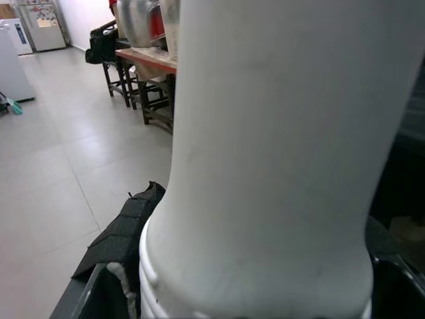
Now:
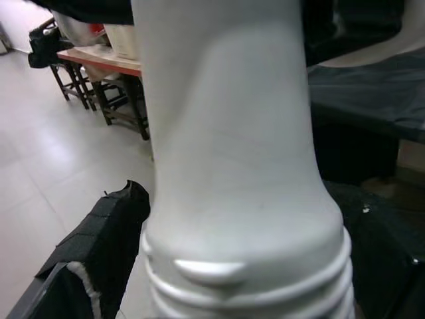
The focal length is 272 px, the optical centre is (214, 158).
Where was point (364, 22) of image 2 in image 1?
moved
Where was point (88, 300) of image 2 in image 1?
on the gripper
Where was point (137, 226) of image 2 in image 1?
on the gripper
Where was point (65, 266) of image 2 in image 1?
on the gripper
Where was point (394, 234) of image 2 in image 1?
on the gripper
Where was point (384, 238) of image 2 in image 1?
on the gripper
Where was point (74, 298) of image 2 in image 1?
on the gripper
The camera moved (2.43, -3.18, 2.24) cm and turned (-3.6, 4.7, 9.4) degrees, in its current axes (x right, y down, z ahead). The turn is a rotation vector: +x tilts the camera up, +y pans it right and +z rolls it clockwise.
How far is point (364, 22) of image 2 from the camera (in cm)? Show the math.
Match in image 1: it moved, so can't triangulate
Estimated depth ≈ 7.3 cm
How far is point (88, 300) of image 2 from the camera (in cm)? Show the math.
Match in image 1: it moves with the camera, so can't triangulate
Estimated depth ≈ 6.1 cm
